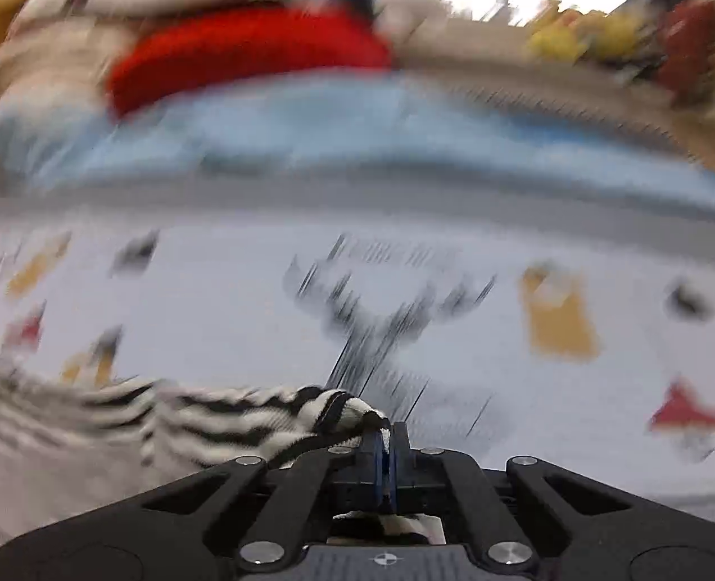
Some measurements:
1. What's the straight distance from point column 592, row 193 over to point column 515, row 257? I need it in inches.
roughly 10.5 in
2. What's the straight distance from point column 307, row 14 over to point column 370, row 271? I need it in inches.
roughly 24.8 in
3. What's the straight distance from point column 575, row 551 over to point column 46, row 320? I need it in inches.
roughly 18.7 in
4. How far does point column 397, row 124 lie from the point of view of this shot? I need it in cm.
roughly 59.5 cm
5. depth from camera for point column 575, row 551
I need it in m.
roughly 0.048 m
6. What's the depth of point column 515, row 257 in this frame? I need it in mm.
roughly 405 mm
